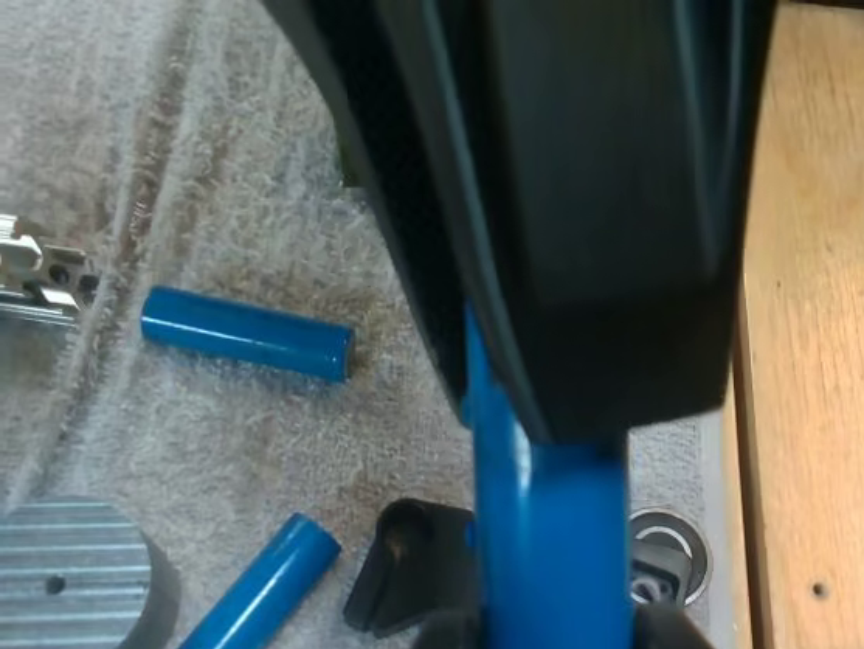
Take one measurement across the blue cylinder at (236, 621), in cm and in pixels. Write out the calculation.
True size ≈ 1.7 cm
Edges: (216, 604), (265, 645)
Size in pixels = √((265 - 216)² + (645 - 604)²) = 64 px
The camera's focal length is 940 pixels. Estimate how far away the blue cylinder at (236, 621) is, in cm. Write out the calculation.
Depth = focal length × true size / size in pixels = 940 × 1.7 / 64 = 25.0 cm
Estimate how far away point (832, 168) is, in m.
0.363
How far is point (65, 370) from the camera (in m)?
0.301
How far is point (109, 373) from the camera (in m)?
0.302
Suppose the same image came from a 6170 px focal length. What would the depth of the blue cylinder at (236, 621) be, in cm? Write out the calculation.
Depth = focal length × true size / size in pixels = 6170 × 1.7 / 64 = 163.9 cm
